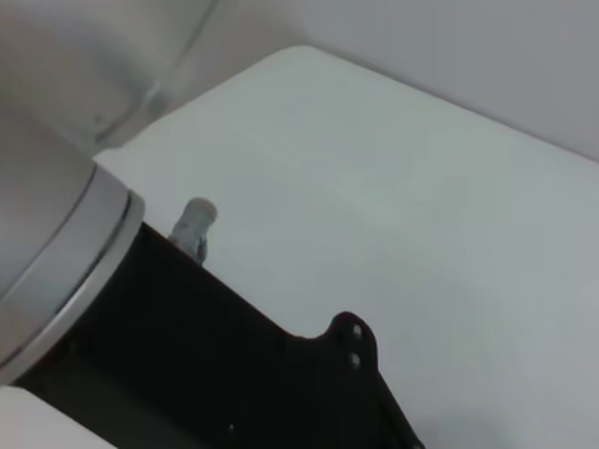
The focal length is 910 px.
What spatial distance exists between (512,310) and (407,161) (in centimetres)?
15.6

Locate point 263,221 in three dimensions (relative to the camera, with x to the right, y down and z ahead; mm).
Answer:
(-23, -2, 591)

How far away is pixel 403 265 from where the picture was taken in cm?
52.1

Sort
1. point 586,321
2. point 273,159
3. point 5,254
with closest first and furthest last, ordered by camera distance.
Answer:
point 5,254 → point 586,321 → point 273,159

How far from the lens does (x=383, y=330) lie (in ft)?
1.596

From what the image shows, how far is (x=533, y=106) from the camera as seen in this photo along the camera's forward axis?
0.562 meters

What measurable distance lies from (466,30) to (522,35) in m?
0.049

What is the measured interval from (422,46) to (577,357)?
0.871ft

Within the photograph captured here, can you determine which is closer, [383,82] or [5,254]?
[5,254]

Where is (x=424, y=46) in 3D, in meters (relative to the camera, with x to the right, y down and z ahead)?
(0.085, -0.122, 0.618)

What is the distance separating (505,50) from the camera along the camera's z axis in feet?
1.802

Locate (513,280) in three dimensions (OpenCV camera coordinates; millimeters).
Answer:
(116, 30, 489)

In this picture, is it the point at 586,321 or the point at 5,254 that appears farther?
the point at 586,321

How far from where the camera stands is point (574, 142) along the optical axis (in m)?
0.551

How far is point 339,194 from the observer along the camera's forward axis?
23.22 inches

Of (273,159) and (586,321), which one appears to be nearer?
(586,321)

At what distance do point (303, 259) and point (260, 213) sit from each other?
0.203 feet

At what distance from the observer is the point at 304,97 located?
698 mm

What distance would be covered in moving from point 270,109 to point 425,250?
22.3 centimetres

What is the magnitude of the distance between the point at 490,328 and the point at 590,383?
0.201 ft

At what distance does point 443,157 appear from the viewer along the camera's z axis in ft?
1.937

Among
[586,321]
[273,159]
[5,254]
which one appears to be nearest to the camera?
[5,254]

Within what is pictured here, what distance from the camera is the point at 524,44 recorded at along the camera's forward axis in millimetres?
532
